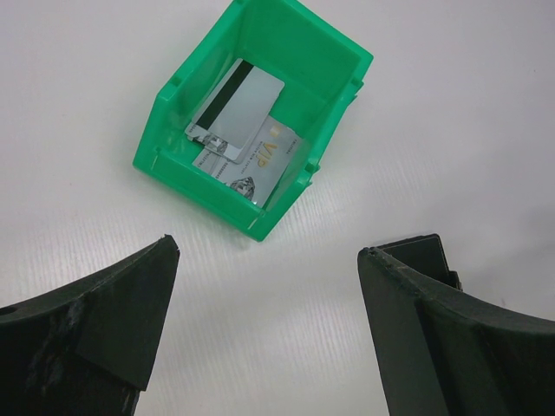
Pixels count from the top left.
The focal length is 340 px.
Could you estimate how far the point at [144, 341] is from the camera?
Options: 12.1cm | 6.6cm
12.1cm
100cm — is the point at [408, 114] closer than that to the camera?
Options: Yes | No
Yes
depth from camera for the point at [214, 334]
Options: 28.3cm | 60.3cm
28.3cm
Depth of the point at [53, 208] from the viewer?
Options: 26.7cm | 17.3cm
26.7cm
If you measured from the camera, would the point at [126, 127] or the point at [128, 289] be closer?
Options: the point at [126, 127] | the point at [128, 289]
the point at [128, 289]
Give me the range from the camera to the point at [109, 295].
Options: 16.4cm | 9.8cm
9.8cm
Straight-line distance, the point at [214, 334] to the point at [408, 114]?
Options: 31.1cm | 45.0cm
31.1cm
